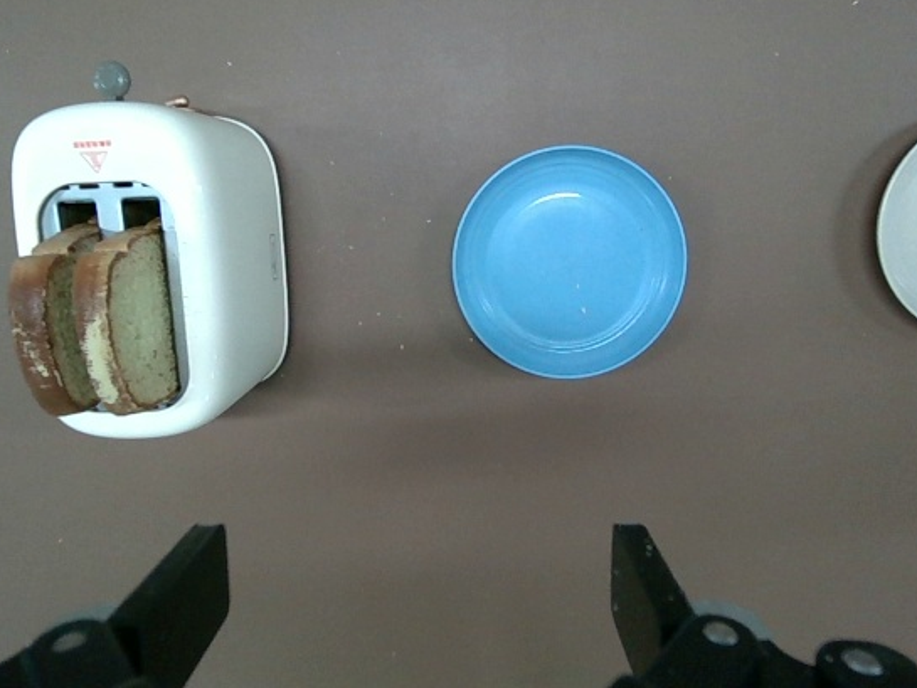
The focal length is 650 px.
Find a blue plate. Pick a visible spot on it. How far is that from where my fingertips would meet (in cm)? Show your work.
Where the fingertips would meet: at (422, 537), depth: about 16.4 cm
Blue plate: at (571, 238), depth: about 56.3 cm
Forward = object depth - fingertip depth = 56.3 - 16.4 = 39.9 cm
Right of the fingertips: about 10.3 cm
Down from the fingertips: about -10.8 cm
Total distance = sqrt(forward^2 + right^2 + down^2) = sqrt(39.9^2 + 10.3^2 + (-10.8)^2) = 42.6 cm
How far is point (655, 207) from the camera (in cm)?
55.1
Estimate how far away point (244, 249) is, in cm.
46.8
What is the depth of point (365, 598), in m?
0.624
